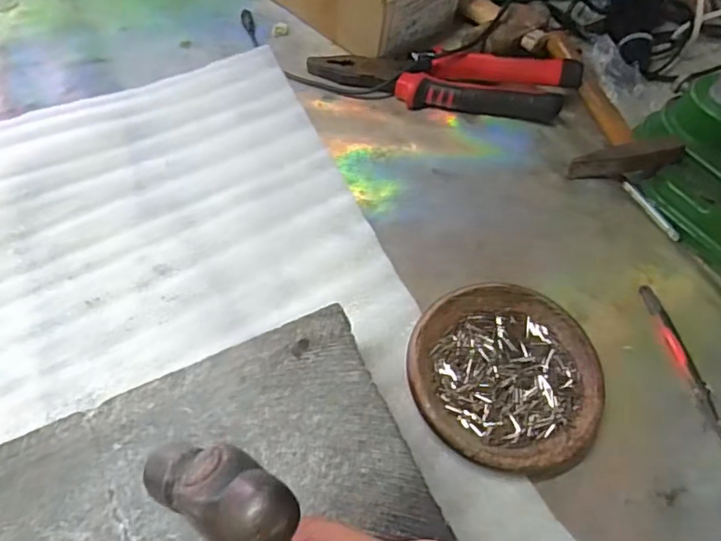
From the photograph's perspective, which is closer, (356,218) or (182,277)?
(182,277)

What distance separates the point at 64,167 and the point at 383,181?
0.23 m

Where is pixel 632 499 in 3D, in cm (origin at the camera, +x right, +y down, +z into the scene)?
(14.9, 12.6, 30.5)

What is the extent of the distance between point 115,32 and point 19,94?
0.11m

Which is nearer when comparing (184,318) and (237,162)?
(184,318)

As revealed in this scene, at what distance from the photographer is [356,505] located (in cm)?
23.6

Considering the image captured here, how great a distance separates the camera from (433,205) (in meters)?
0.41

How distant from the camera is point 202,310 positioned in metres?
0.34

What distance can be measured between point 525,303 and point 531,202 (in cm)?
10.0

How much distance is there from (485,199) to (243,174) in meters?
0.18

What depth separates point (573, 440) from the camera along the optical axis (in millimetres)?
302

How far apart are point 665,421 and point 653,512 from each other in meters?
0.06

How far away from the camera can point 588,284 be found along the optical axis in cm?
38.4

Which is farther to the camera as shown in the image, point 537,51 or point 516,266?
point 537,51

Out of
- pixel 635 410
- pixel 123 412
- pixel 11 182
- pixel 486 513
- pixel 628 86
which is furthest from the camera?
pixel 628 86

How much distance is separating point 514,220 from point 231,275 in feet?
0.69

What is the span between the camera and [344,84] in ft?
1.53

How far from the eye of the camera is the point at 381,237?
383 millimetres

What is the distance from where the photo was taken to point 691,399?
0.34 m

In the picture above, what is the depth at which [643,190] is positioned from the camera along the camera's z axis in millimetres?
443

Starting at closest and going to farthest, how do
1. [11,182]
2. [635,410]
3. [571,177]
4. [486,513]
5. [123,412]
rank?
1. [123,412]
2. [486,513]
3. [635,410]
4. [11,182]
5. [571,177]

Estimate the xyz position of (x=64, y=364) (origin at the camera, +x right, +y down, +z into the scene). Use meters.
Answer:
(-0.171, 0.054, 0.313)

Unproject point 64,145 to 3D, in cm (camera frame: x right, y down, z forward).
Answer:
(-21.2, -8.9, 39.0)
